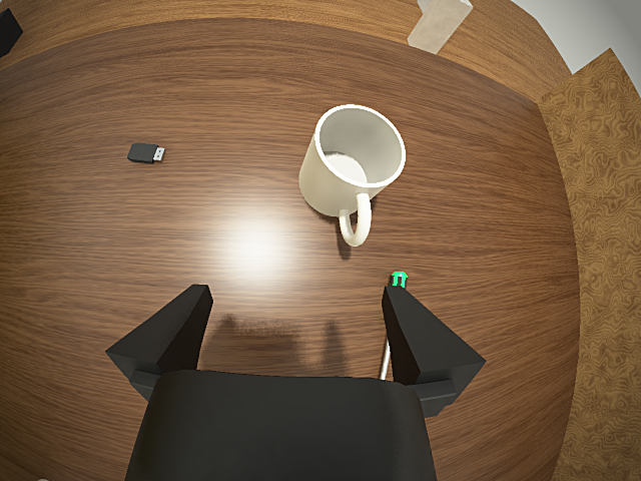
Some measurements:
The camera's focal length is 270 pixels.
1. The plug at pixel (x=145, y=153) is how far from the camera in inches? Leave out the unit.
9
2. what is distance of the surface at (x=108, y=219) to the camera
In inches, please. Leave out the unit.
9
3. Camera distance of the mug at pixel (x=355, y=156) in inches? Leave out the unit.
11
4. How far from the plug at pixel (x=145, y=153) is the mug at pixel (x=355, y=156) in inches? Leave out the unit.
9
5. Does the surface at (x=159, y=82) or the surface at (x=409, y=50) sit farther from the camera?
surface at (x=409, y=50)
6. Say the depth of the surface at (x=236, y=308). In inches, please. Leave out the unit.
9
